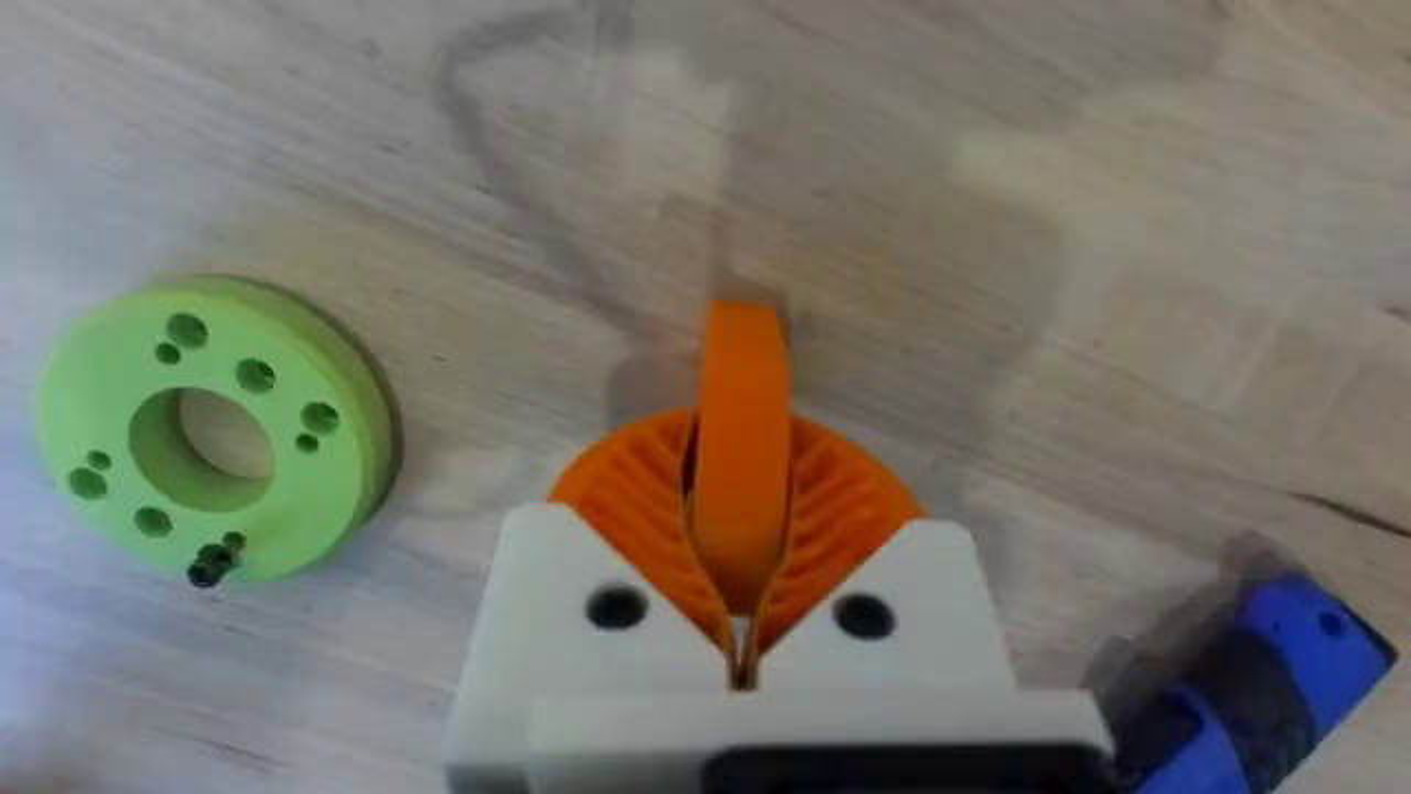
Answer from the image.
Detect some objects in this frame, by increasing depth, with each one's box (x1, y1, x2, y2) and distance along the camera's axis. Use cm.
green round plastic disc: [37, 278, 392, 587]; 21.6 cm
blue and black tool: [1116, 573, 1398, 794]; 26.0 cm

